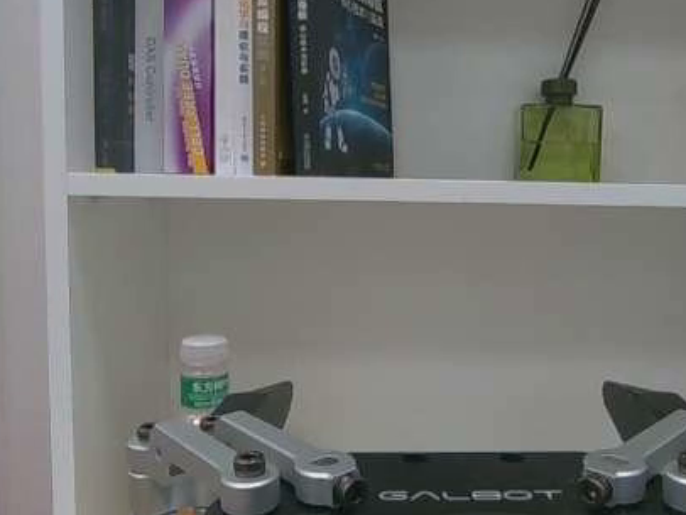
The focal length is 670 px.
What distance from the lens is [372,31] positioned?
0.694 metres

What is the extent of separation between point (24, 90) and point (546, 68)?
0.591 m

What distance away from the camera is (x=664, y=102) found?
0.732 m

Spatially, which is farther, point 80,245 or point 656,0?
point 656,0

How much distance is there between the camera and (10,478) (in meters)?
0.834

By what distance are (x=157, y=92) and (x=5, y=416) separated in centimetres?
46.1

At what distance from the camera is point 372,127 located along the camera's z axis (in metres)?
0.688

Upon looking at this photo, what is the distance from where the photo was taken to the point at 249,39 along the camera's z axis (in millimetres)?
569

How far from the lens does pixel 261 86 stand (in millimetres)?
568

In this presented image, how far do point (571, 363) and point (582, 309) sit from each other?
6.6cm

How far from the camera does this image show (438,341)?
2.555ft

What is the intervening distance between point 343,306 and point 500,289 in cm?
18.4

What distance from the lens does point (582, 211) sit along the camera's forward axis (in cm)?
75.1

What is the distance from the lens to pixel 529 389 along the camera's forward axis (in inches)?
30.62

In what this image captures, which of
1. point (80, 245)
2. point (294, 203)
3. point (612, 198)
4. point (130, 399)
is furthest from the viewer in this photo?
point (294, 203)

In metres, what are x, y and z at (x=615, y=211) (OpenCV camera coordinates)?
(0.318, -0.053, 0.748)

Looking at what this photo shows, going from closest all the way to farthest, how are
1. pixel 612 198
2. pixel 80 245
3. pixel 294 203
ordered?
pixel 612 198 → pixel 80 245 → pixel 294 203

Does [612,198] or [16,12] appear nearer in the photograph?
[612,198]

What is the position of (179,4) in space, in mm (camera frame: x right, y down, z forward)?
(-140, -220, 589)

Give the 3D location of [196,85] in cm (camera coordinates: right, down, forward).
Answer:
(-12.6, -15.1, 59.5)

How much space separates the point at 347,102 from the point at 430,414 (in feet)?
1.251

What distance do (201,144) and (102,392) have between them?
0.239 metres

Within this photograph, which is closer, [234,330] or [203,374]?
[203,374]
